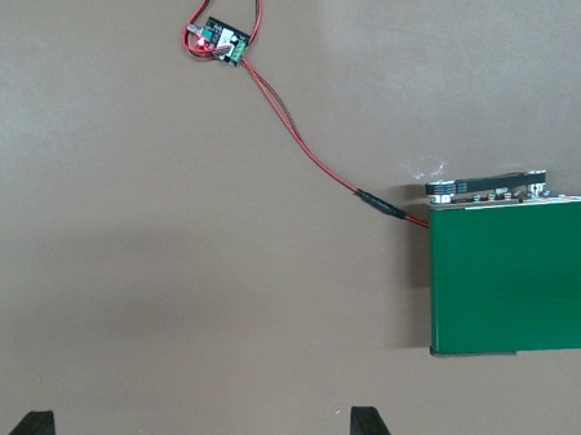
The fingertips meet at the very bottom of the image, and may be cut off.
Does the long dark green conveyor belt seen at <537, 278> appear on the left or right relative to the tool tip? Right
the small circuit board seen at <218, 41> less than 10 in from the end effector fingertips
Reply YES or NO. NO
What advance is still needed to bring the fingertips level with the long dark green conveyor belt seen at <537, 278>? 31.6 cm
